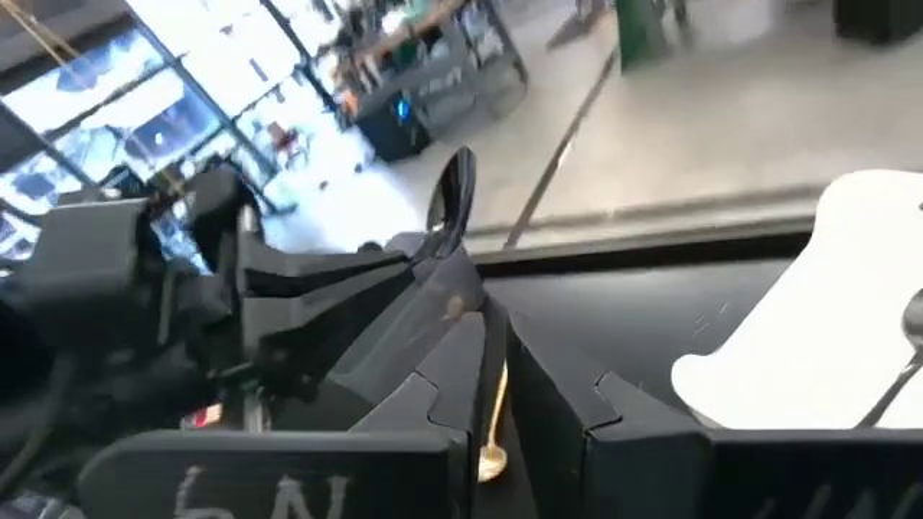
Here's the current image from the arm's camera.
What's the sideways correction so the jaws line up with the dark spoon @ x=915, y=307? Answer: My estimate is 10.7 in to the right.
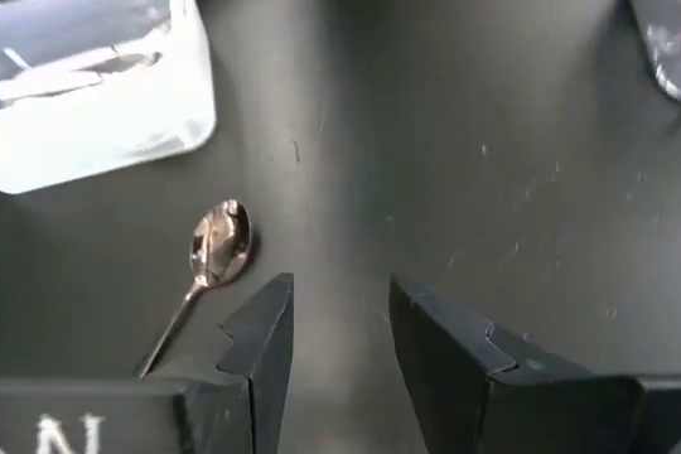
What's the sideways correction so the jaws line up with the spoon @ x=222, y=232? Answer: My estimate is 2.5 in to the left.
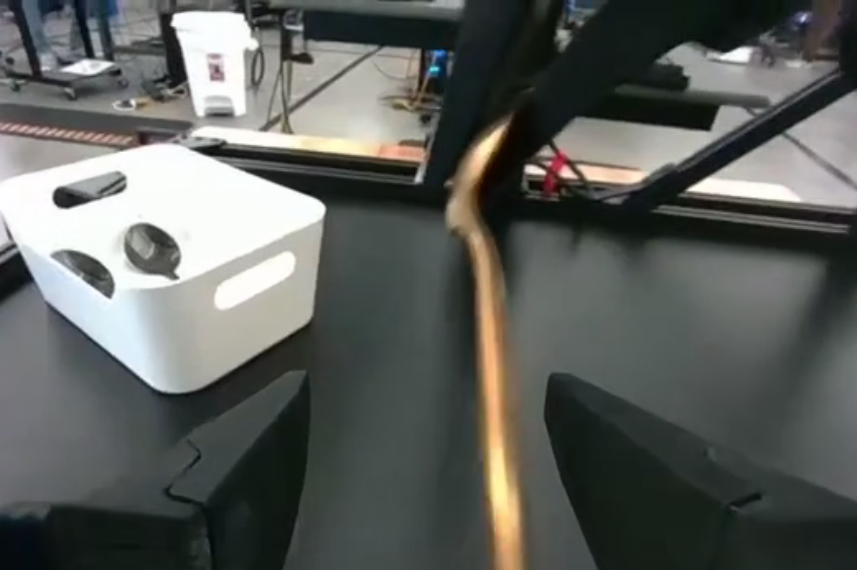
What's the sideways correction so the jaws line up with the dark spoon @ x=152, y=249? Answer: My estimate is 7.3 in to the left.
